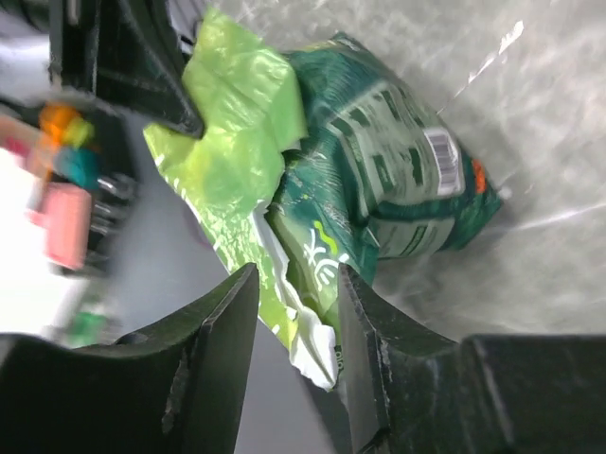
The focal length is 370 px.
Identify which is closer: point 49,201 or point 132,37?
point 132,37

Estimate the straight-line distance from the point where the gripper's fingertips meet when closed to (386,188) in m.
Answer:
0.082

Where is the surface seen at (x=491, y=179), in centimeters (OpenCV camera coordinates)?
(13.1, -3.3, 26.6)

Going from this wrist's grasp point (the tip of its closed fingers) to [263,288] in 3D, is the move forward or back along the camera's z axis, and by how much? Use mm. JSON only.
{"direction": "forward", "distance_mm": 67}

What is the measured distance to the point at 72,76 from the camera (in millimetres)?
250

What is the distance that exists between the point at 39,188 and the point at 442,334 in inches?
30.16

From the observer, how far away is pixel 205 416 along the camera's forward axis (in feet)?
0.250

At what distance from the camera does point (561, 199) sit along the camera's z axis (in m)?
0.237

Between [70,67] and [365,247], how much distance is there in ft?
0.751

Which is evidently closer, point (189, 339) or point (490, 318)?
point (189, 339)

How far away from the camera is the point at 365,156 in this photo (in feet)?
0.670

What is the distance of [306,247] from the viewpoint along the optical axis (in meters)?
0.211

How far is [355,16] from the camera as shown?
359 millimetres

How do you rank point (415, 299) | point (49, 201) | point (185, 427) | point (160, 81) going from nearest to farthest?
point (185, 427), point (160, 81), point (415, 299), point (49, 201)

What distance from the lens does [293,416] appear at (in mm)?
372

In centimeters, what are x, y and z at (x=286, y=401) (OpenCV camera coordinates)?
(-2.4, 18.0, 37.9)

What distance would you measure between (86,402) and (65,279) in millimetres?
920

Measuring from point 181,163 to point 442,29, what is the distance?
233 millimetres

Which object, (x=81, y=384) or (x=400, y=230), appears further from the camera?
(x=400, y=230)

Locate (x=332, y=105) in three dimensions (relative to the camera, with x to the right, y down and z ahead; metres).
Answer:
(0.013, -0.071, 0.220)

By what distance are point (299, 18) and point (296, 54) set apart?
200mm

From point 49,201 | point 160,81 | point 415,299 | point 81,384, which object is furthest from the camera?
point 49,201

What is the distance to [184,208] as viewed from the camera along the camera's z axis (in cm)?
53.7

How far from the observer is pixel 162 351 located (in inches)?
2.45

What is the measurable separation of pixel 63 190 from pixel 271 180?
61.5cm

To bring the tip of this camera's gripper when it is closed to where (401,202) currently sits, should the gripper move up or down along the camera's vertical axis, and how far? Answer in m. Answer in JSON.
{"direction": "up", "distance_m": 0.031}

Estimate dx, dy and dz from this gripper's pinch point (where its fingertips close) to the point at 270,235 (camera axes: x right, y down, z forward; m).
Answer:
(-0.018, -0.013, 0.070)
